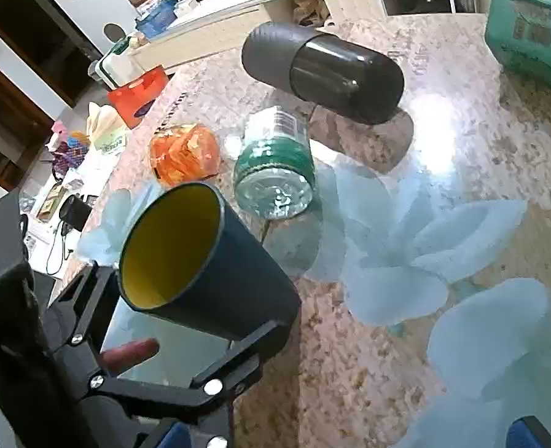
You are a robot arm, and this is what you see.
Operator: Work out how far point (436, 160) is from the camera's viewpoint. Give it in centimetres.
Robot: Approx. 28.5 centimetres.
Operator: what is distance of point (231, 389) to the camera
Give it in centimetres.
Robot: Approx. 15.1 centimetres.
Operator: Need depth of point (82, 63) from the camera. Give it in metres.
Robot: Approx. 3.771 metres.
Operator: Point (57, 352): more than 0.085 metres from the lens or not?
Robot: Yes.
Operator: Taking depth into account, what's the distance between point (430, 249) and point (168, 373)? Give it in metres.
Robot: Approx. 0.236 metres.
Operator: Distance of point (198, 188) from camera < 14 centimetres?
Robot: No.
